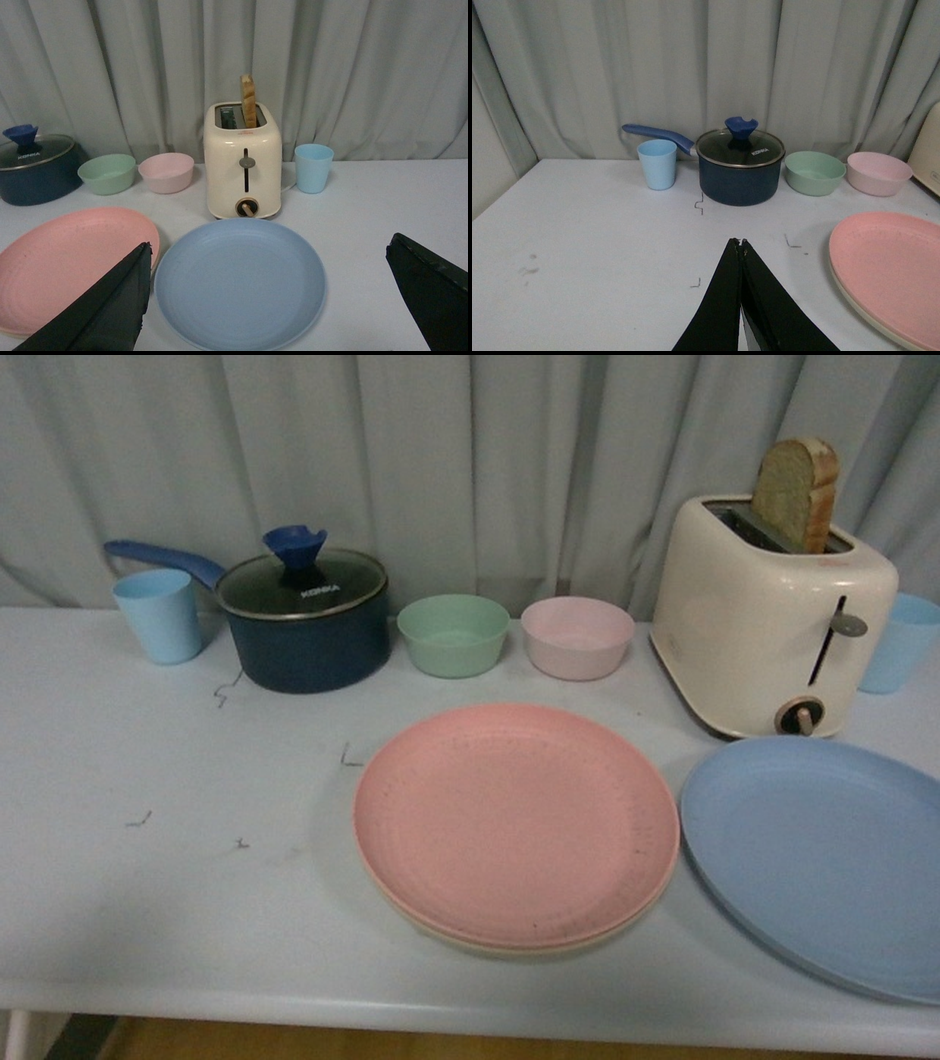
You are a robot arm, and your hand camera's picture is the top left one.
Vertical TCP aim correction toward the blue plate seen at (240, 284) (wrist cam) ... Down.
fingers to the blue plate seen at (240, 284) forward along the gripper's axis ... 20.3 cm.
